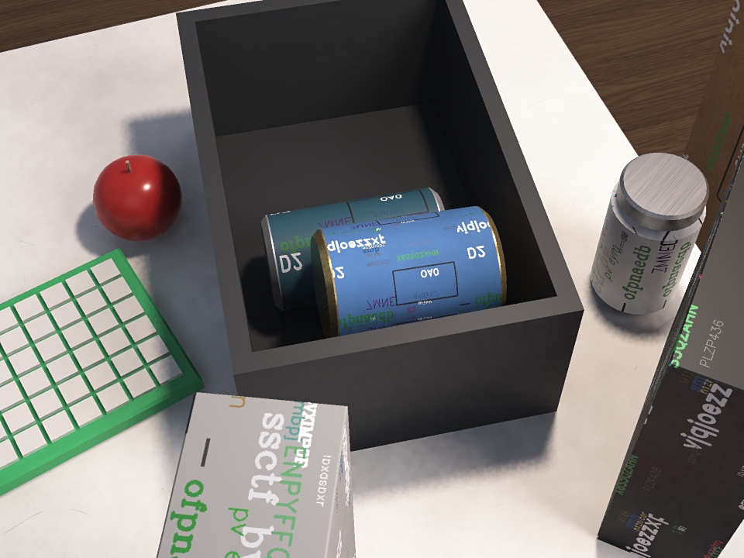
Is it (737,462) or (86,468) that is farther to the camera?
(86,468)

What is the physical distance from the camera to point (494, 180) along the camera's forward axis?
0.718 meters

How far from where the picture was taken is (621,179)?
2.243 ft

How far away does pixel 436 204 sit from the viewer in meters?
0.723

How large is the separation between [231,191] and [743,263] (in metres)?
0.415

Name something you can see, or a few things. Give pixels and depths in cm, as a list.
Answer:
- can (407, 270): 64.2 cm

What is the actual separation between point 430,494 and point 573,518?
0.291 ft

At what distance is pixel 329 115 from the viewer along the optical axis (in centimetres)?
85.7

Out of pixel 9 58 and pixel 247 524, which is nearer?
pixel 247 524

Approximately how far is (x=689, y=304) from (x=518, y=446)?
21.6 centimetres

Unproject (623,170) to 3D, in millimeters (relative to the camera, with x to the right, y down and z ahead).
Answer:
(160, -69, 688)

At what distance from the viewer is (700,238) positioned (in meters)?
1.416

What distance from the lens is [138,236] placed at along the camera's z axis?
30.25 inches

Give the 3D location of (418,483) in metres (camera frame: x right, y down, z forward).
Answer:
(0.029, 0.129, 0.682)

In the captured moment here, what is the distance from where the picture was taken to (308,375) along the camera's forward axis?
60.7 centimetres

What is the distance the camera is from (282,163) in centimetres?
83.4

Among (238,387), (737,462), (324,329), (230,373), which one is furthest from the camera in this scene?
(230,373)

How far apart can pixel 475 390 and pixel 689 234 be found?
0.168 meters
